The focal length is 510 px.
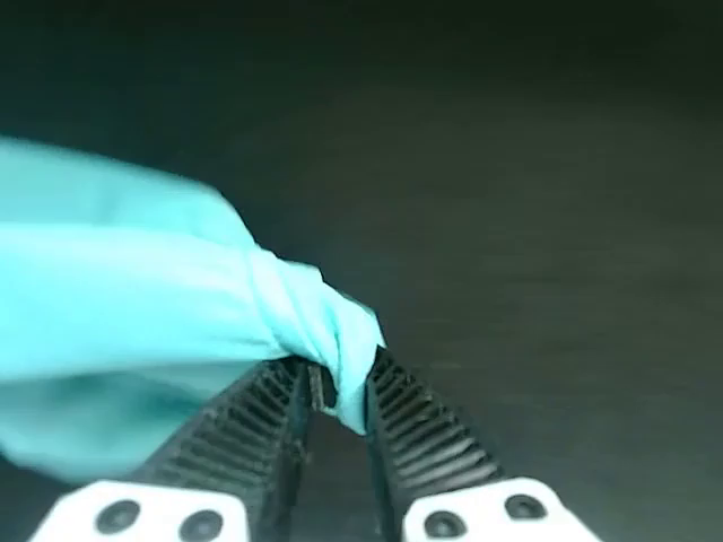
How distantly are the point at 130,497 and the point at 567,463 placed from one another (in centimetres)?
19.2

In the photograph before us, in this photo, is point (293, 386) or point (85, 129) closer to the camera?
point (293, 386)

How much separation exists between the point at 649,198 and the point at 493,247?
70 millimetres

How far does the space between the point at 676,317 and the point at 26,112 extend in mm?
297

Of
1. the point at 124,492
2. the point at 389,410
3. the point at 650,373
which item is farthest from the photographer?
the point at 650,373

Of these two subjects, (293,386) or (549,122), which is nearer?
(293,386)

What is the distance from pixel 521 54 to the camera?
0.222 m

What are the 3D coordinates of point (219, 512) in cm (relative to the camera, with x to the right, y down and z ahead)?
(-2.2, 3.5, 7.4)

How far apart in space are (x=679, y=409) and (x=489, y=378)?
3.24 inches

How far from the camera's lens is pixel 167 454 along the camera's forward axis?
87 mm

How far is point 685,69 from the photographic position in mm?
220

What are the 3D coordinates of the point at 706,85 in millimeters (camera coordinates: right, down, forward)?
(144, -81, 220)

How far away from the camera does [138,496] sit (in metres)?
0.075

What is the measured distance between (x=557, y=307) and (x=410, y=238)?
70 millimetres

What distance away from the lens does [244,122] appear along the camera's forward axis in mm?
223

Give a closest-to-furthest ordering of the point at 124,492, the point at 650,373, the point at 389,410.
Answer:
the point at 124,492 < the point at 389,410 < the point at 650,373

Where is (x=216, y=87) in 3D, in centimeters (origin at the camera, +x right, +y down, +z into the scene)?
(-6.9, -8.1, 22.4)

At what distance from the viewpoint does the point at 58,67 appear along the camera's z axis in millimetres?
225

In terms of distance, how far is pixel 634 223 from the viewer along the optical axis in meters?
0.220

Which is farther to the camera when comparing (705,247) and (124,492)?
(705,247)

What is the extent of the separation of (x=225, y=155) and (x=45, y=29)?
9.9 cm

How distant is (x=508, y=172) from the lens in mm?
221

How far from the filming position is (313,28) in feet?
0.733
